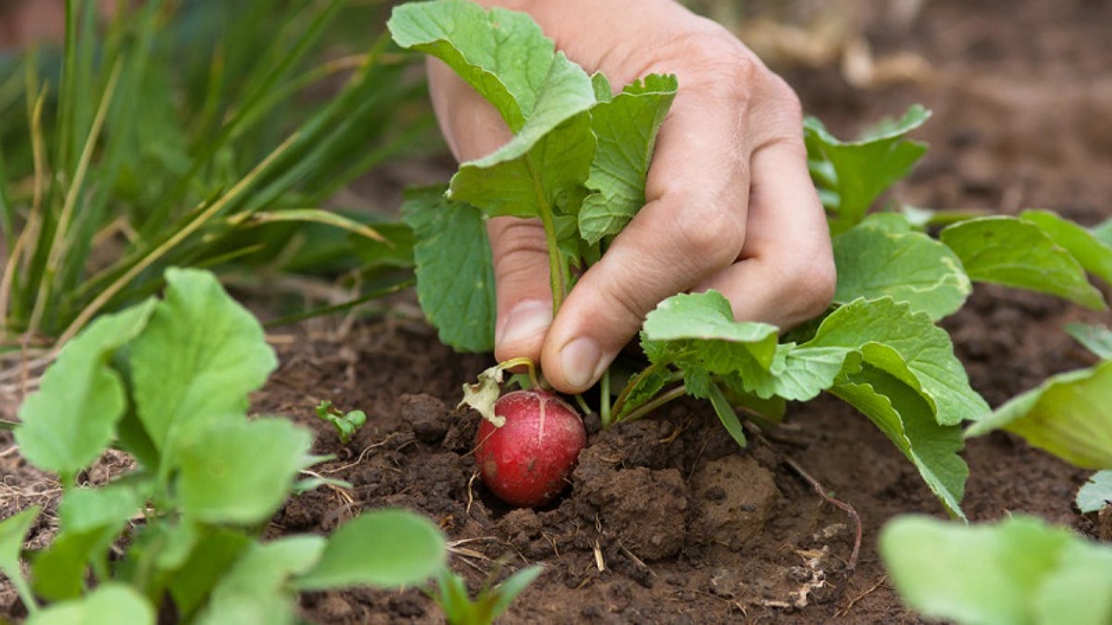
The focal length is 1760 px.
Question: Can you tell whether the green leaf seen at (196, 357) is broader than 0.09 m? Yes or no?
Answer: No

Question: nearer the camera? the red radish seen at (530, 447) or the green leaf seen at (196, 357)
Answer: green leaf

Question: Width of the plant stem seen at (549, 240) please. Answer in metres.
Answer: 0.004

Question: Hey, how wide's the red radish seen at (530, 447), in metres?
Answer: 0.028

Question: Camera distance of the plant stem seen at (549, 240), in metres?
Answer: 0.485

